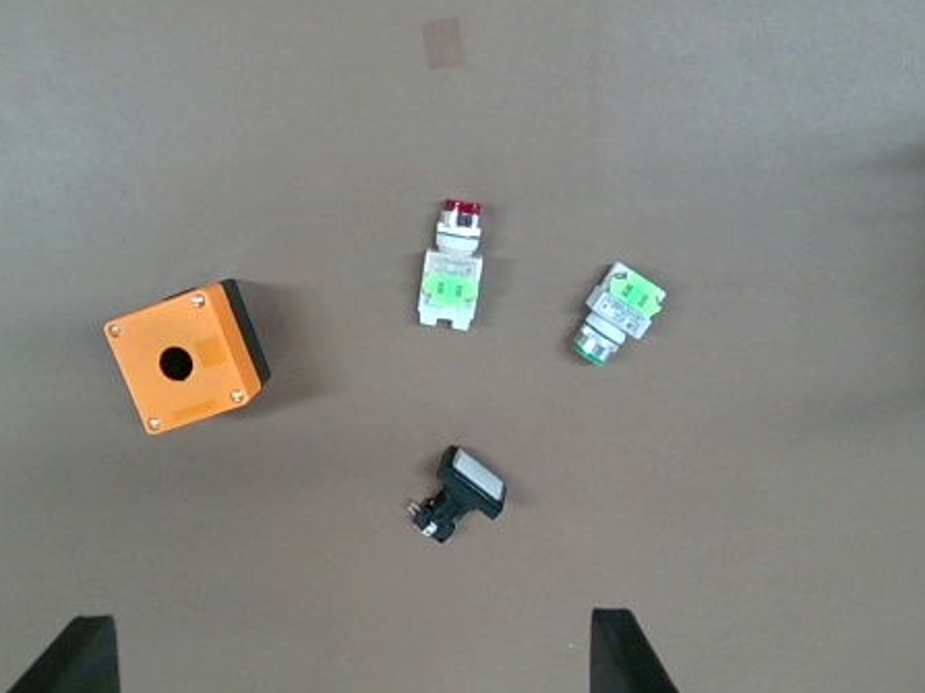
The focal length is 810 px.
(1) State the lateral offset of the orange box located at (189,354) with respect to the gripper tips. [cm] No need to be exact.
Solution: left 13
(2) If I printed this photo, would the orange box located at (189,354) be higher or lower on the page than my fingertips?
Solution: higher
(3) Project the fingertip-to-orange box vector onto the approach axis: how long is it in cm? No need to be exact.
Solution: 35
